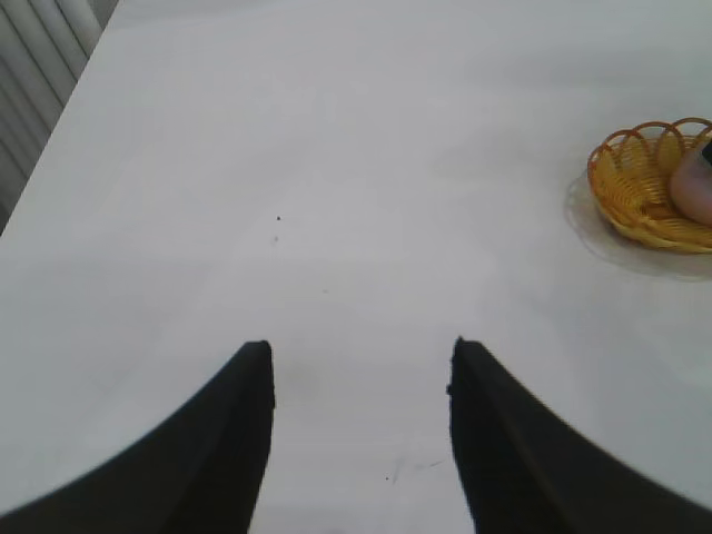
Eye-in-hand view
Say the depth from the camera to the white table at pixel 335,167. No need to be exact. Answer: approximately 19 inches
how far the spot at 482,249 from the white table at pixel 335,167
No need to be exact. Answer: approximately 5 inches
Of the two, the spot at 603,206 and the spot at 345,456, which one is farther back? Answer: the spot at 603,206
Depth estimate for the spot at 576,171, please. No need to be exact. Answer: approximately 19 inches
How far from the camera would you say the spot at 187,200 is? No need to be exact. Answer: approximately 18 inches
